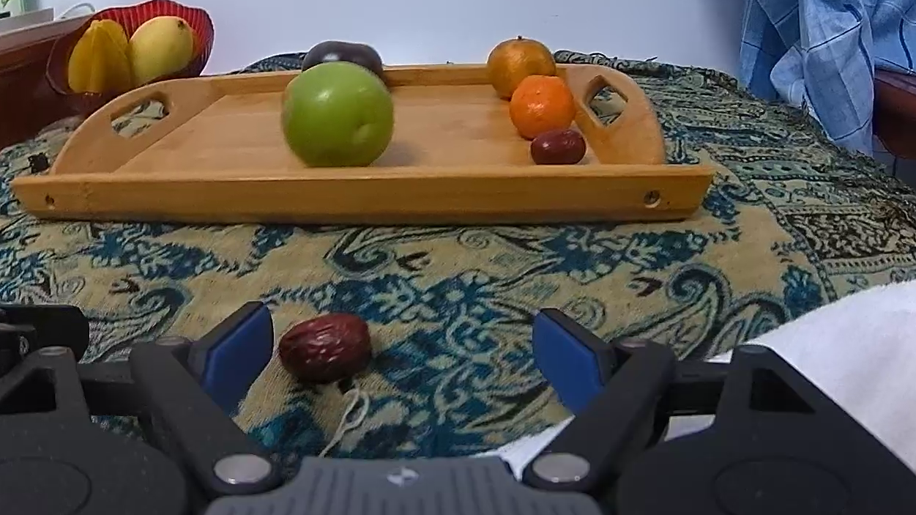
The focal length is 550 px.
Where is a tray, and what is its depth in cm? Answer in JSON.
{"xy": [449, 141], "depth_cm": 33.6}
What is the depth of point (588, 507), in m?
0.049
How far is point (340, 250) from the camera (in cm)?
24.1
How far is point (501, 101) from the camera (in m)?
0.415
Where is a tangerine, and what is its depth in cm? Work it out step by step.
Pixel: (542, 105)
Opposite edges: (509, 114), (572, 93)
Span in pixels = sqrt((572 - 509)^2 + (114 - 93)^2) = 66 px
Actual span: about 4.1 cm
Distance from the camera = focal length * actual span / span in pixels = 550 * 4.1 / 66 = 34.2 cm
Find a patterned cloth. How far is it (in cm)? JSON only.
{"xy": [799, 220], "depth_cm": 23.3}
